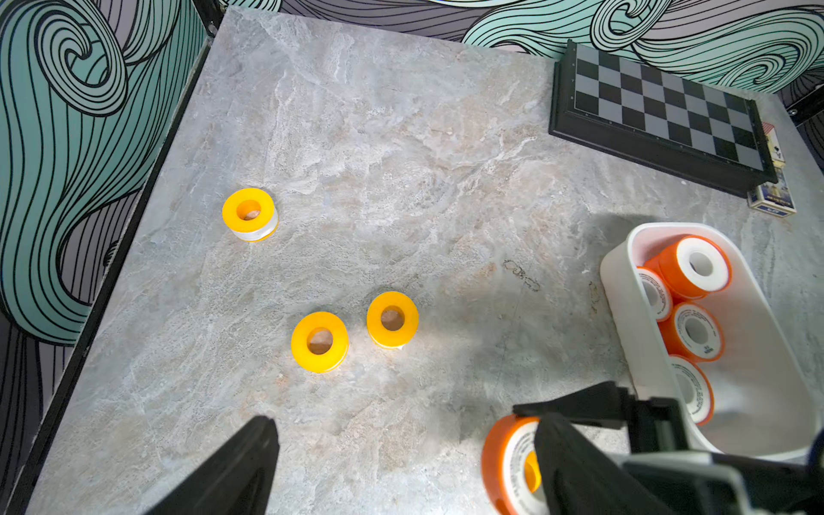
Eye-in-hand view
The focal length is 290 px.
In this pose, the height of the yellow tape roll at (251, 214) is 2.7 cm.
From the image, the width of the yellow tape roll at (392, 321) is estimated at 5.9 cm.
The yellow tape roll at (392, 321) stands 2.4 cm high.
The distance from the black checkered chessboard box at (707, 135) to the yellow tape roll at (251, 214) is 71.1 cm.
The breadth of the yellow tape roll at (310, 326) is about 6.1 cm.
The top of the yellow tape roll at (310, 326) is 2.2 cm above the table.
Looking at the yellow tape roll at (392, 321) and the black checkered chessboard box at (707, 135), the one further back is the black checkered chessboard box.
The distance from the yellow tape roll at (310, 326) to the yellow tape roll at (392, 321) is 9.4 cm.
